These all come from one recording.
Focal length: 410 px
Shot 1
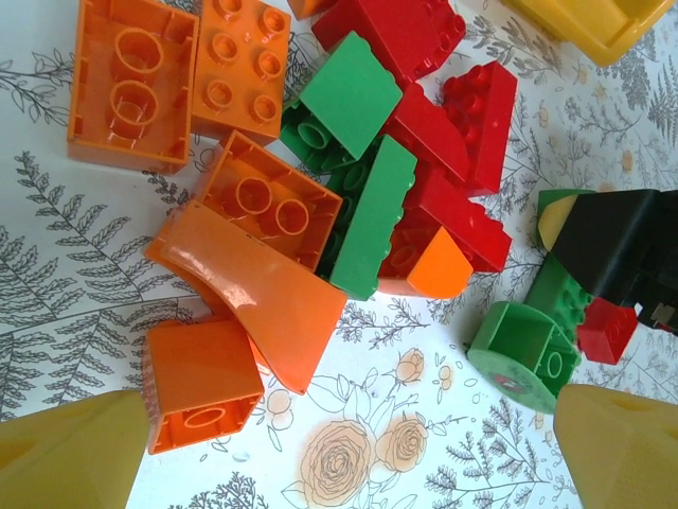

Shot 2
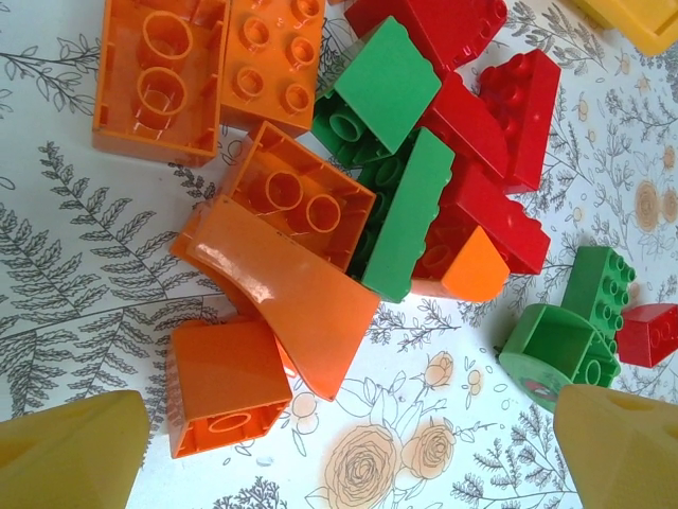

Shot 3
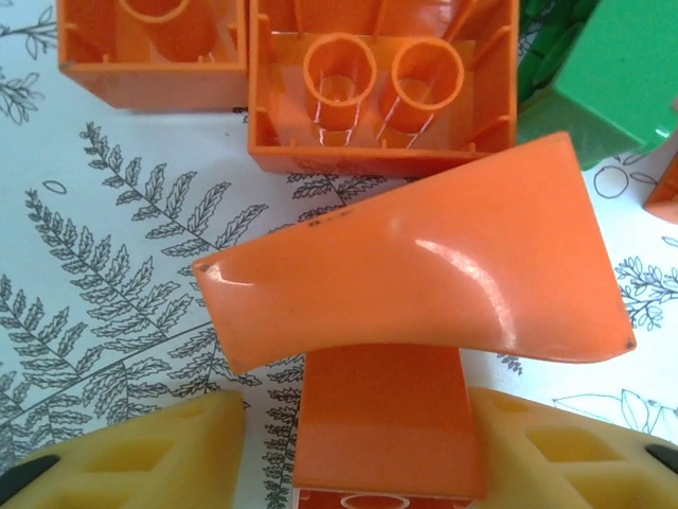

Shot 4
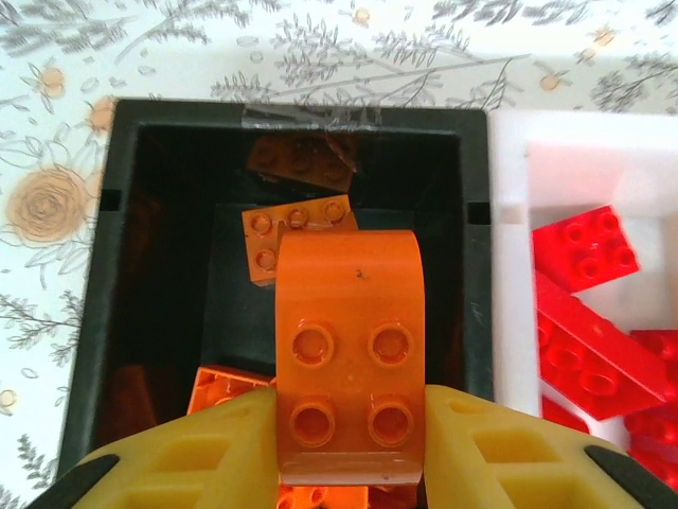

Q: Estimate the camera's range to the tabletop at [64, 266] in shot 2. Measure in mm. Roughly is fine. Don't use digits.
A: One hundred twenty-one millimetres
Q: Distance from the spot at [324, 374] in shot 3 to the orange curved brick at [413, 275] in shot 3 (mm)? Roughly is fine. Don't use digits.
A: Thirty millimetres
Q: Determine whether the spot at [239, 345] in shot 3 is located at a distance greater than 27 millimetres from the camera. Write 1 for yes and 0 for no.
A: 1
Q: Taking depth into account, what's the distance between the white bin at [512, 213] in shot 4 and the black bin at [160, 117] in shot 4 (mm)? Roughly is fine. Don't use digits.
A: One hundred thirteen millimetres
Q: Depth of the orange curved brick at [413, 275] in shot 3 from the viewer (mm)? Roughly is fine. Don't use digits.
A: Fifty-nine millimetres
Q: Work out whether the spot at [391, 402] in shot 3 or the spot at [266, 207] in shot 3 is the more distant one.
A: The spot at [266, 207] in shot 3
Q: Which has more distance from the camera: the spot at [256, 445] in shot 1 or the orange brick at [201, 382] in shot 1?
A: The spot at [256, 445] in shot 1
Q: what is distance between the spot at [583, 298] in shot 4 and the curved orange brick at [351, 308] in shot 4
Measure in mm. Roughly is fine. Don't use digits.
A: One hundred fifty-seven millimetres
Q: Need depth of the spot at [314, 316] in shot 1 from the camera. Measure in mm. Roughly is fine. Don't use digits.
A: One hundred forty-two millimetres
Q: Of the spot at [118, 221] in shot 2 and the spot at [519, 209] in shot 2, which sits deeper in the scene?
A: The spot at [519, 209] in shot 2
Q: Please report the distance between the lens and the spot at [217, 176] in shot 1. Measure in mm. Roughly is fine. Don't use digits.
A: One hundred thirty-nine millimetres
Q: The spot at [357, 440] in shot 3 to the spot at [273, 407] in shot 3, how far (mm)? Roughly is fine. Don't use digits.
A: Thirty-two millimetres
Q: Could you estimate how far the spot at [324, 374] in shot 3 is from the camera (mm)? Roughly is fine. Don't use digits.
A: Seventy-seven millimetres
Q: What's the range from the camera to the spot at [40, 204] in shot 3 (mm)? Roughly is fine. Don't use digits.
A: Ninety-two millimetres
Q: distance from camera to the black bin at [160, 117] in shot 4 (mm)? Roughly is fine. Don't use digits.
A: One hundred thirty millimetres
